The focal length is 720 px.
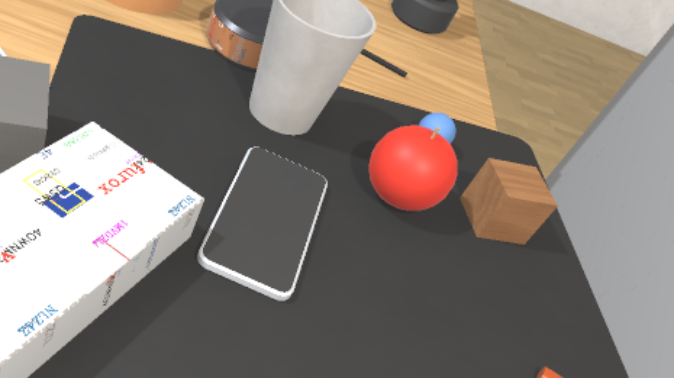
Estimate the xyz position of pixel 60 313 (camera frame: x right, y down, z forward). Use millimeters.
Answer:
(-144, 64, 356)

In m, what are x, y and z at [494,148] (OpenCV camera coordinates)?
(0.150, -0.038, 0.742)

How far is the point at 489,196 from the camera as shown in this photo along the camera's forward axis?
617 mm

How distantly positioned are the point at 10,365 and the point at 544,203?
43.0 cm

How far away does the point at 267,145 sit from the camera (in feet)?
1.971

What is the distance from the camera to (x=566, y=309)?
1.959 feet

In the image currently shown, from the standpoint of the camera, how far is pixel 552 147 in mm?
2519

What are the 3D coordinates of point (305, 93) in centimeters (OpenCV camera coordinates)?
(-2.7, -7.6, 59.0)

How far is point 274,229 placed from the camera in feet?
1.695

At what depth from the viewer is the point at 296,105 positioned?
599mm

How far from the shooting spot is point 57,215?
0.404 meters

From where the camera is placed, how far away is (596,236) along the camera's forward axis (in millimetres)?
1017

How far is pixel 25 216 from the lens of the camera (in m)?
0.393
